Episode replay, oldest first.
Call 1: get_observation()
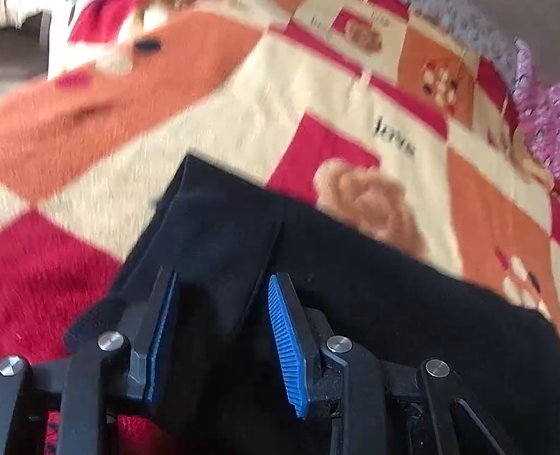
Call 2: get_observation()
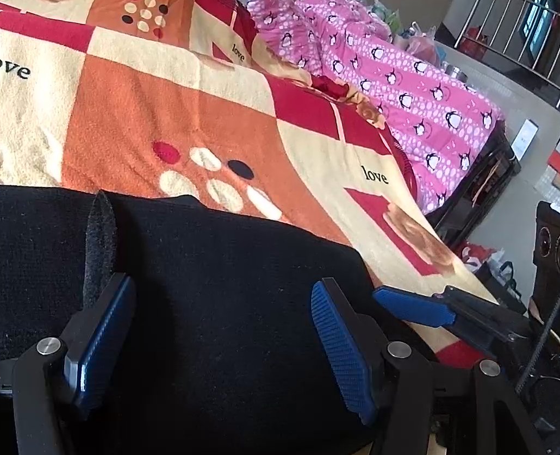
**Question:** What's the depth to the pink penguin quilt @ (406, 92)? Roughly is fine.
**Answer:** 998 millimetres.

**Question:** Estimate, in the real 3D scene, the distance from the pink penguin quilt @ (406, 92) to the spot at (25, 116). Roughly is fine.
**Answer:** 1083 millimetres.

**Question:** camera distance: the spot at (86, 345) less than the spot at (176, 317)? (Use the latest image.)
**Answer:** Yes.

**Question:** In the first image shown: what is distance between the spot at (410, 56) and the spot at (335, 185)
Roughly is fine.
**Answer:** 684 millimetres.

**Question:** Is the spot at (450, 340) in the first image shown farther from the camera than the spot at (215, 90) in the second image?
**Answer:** No.

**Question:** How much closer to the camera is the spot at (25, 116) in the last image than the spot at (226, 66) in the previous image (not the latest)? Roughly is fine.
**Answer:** 114 millimetres.

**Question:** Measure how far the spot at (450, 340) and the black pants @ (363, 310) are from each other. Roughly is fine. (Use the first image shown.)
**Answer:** 61 millimetres.

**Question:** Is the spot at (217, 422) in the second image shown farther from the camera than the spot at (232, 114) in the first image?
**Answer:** No.

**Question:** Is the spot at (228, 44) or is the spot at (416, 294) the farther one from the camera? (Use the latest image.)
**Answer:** The spot at (228, 44).

